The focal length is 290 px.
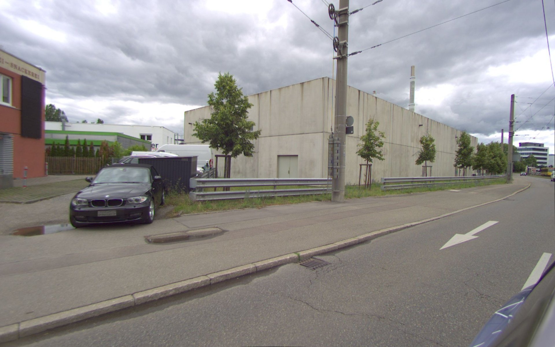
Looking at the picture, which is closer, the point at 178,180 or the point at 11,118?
the point at 178,180

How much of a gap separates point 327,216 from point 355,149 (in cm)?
1502

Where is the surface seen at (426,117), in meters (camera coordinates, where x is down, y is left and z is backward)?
(-5.90, -17.76, -33.39)

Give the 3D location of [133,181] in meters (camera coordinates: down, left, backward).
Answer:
(0.28, 3.66, -7.48)

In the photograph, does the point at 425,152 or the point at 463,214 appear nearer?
the point at 463,214

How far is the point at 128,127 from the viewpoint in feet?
156

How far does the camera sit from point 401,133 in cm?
2869

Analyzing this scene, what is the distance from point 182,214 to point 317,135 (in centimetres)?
1370

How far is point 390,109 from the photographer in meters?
26.7

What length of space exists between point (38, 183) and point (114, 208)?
1124 cm

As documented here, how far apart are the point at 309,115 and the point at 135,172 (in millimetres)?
13913

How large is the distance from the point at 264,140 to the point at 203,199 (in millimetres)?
14735

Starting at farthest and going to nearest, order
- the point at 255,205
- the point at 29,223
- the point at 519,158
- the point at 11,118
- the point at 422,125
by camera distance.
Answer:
1. the point at 519,158
2. the point at 422,125
3. the point at 11,118
4. the point at 255,205
5. the point at 29,223

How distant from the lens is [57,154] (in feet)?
72.8

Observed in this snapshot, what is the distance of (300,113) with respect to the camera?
21.2m

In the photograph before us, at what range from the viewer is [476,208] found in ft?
39.0

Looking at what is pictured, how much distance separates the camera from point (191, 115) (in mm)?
32885

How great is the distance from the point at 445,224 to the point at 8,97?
22.1 meters

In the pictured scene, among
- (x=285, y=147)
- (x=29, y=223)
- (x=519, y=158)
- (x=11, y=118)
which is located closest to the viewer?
(x=29, y=223)

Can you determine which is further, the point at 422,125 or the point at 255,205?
the point at 422,125

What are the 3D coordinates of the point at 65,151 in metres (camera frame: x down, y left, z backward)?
(-1.40, 16.14, -22.27)

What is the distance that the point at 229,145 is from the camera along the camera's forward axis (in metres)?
11.6

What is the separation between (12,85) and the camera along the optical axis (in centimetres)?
1629
